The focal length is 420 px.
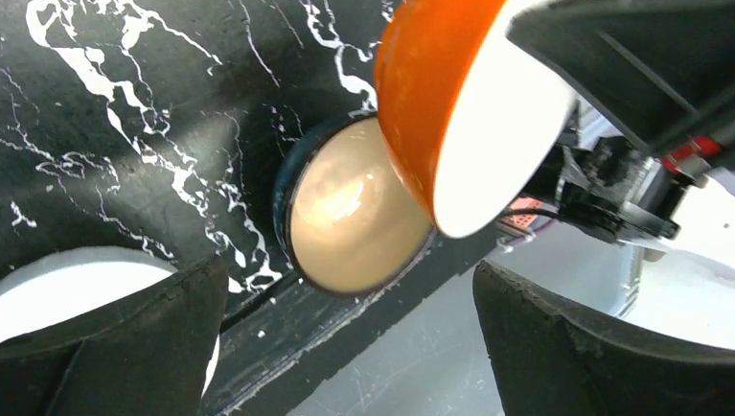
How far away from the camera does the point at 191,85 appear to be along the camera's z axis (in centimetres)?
23.8

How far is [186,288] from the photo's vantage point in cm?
11.1

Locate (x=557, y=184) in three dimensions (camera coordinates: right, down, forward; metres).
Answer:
(0.178, -0.022, 0.394)

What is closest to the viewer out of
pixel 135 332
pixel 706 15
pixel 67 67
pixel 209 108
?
pixel 135 332

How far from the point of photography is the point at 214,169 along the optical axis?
0.859 feet

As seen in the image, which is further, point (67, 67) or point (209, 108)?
point (209, 108)

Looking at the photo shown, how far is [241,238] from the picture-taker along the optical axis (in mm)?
288

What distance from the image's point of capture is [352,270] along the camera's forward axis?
290 mm

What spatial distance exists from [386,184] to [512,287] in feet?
0.66

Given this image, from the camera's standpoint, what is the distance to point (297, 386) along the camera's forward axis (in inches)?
14.46

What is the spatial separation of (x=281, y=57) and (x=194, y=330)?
198 mm

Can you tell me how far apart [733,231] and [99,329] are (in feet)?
1.38

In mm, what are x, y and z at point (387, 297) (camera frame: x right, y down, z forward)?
(19, 87, 401)

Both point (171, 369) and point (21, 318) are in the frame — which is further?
point (21, 318)

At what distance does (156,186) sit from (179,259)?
0.05m

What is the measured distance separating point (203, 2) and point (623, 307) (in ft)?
3.03

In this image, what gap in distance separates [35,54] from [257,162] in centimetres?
12.7

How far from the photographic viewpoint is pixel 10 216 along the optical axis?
0.675 feet

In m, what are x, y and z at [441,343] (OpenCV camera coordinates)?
(0.087, 0.160, 0.486)

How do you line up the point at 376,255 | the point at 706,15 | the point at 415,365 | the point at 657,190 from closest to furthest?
1. the point at 706,15
2. the point at 376,255
3. the point at 657,190
4. the point at 415,365

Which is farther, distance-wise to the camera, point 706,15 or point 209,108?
point 209,108

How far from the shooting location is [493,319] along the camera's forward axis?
0.415 feet

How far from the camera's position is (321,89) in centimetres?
28.9
